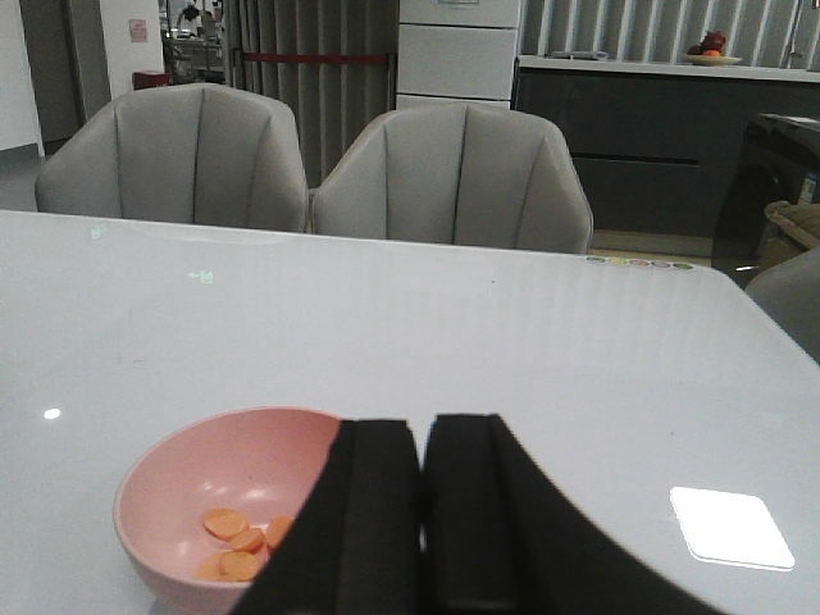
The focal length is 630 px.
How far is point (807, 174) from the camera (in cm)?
160.2
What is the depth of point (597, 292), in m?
0.742
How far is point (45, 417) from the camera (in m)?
0.463
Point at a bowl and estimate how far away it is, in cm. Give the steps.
Pixel: (254, 461)
Opposite edges: (155, 445), (267, 522)
Apparent span = √((267 − 155)² + (522 − 445)²) = 136 px
Physical span ≈ 7.7 cm
Distance from the camera = focal length × physical span / apparent span = 630 × 7.7 / 136 = 35.7 cm
